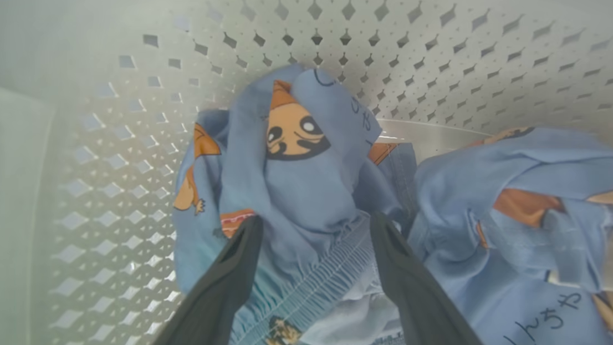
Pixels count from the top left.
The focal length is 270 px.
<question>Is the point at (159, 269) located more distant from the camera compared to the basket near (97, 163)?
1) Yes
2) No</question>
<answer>1)</answer>
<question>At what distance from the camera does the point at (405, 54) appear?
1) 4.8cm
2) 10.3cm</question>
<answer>2)</answer>
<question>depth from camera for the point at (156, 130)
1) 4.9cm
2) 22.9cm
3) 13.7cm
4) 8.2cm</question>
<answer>3)</answer>
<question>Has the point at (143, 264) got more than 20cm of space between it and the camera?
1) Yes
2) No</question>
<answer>2)</answer>
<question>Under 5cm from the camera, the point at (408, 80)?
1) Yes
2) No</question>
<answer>2)</answer>
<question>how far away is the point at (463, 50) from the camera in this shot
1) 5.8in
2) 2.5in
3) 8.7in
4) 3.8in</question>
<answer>4)</answer>
